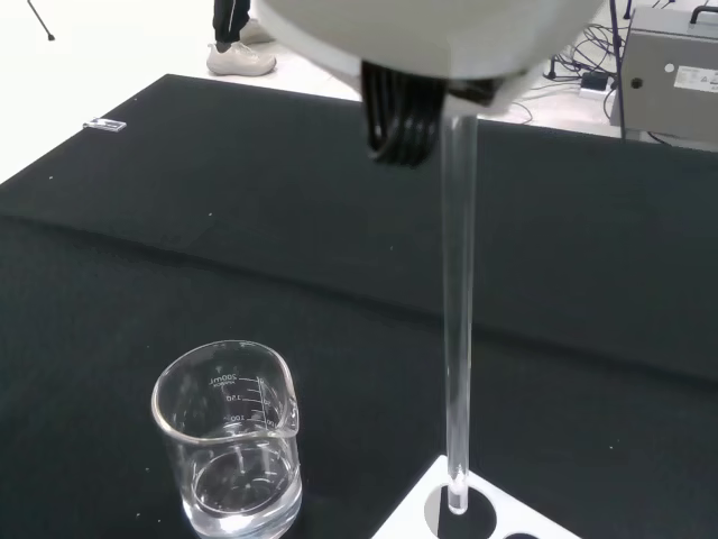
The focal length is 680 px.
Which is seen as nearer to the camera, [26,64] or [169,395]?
[169,395]

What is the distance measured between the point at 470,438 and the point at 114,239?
36.2cm

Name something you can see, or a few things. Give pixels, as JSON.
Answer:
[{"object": "glass rod", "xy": [459, 302]}, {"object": "rack", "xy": [481, 519]}, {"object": "small glass beaker", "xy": [231, 442]}]

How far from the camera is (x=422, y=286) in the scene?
0.551 meters

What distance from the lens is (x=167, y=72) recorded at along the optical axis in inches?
106.66

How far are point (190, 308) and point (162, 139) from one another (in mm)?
292

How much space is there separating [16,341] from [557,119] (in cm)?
221.3

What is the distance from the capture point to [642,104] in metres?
2.116

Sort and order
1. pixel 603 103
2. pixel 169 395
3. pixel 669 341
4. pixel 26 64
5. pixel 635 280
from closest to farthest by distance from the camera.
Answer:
pixel 169 395 → pixel 669 341 → pixel 635 280 → pixel 603 103 → pixel 26 64

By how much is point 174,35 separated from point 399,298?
2.817m

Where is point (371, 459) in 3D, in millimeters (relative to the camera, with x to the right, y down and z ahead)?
(6, 116, 422)

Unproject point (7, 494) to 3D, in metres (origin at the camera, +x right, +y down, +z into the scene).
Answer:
(-0.209, 0.132, 0.407)

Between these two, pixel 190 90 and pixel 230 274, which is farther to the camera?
pixel 190 90

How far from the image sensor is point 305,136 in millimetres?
758

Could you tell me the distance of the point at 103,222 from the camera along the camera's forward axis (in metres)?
0.630

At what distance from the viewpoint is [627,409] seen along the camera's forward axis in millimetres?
450

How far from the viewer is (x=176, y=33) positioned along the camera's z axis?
3.036m

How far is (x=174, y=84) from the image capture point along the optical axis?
2.854 feet
